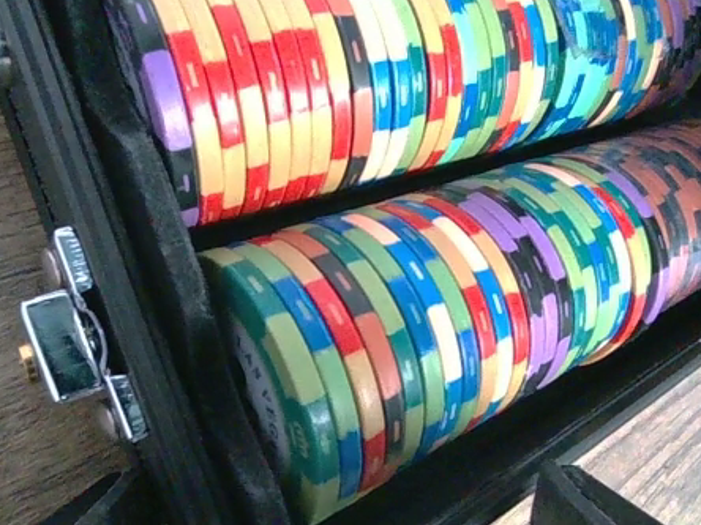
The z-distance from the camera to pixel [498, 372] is 88 mm.
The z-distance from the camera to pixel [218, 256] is 79 mm.
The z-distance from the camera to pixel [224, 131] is 77 mm.
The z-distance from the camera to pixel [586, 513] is 76 mm.
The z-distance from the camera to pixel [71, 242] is 74 mm.
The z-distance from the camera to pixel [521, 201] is 100 mm.
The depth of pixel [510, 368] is 90 mm.
